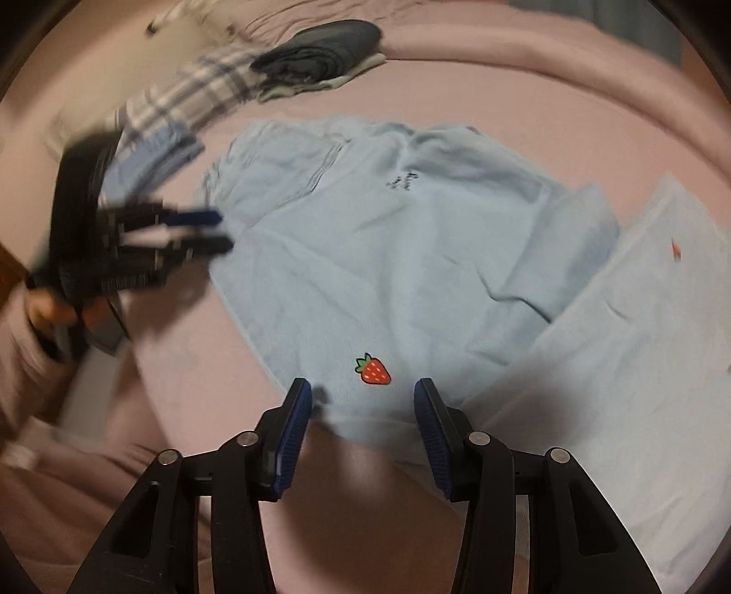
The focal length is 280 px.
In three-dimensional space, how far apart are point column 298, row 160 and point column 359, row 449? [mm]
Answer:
approx. 235 mm
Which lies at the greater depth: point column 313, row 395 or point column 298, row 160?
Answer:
point column 298, row 160
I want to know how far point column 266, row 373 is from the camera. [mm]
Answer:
approx. 137 mm
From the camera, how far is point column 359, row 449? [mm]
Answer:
approx. 108 mm
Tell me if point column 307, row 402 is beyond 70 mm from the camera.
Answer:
yes
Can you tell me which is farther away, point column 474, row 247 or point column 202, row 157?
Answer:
point column 202, row 157
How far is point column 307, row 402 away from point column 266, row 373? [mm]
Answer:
approx. 43 mm
